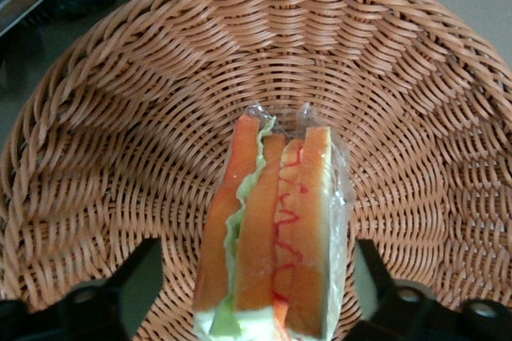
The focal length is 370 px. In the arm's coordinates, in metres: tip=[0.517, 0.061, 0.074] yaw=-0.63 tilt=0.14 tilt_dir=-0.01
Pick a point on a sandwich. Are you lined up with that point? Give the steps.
Sandwich: pixel (272, 232)
Where the gripper would land: (261, 250)
Gap right in the image ≈ 0.003 m
Gap up in the image ≈ 0.018 m
Image right, in the arm's axes = (cos(yaw), sin(yaw)) = (cos(-0.63), sin(-0.63)) = (0.808, -0.589)
Image up, in the arm's axes = (-sin(yaw), cos(yaw)) = (0.589, 0.808)
Move = gap right × image right + gap up × image up = 0.003 × (0.808, -0.589) + 0.018 × (0.589, 0.808) = (0.013, 0.013) m
Goal = tip + move = (0.517, 0.061) + (0.013, 0.013) = (0.530, 0.074) m
Length of the move = √(0.013² + 0.013²) = 0.018 m
Lined up (within 0.02 m)? 0.018 < 0.02, so yes
